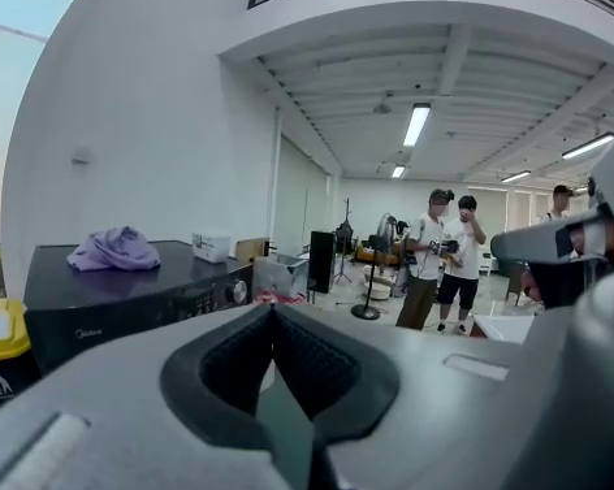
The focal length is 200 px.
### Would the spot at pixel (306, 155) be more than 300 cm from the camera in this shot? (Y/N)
Y

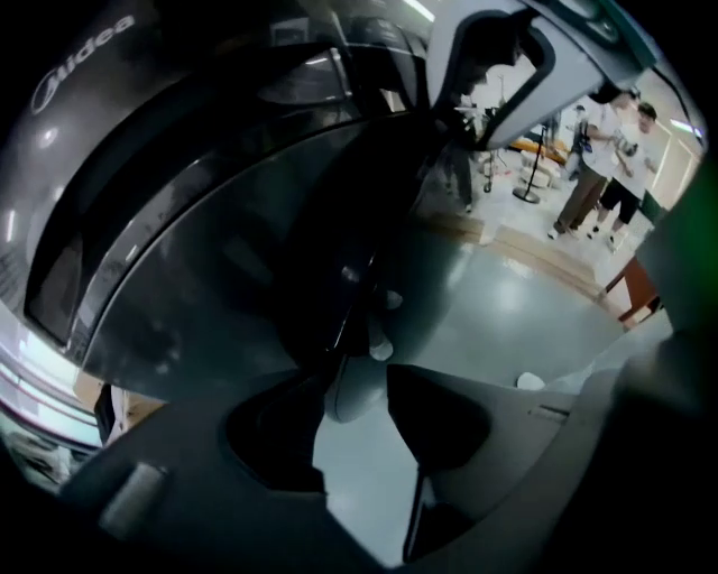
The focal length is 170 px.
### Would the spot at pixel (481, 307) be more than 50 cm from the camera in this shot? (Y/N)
Y

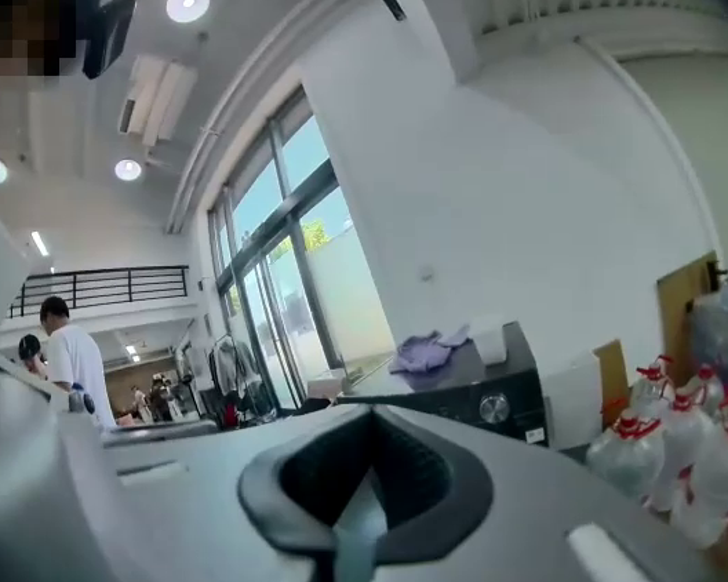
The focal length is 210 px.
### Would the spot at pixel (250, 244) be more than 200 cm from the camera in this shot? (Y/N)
Y

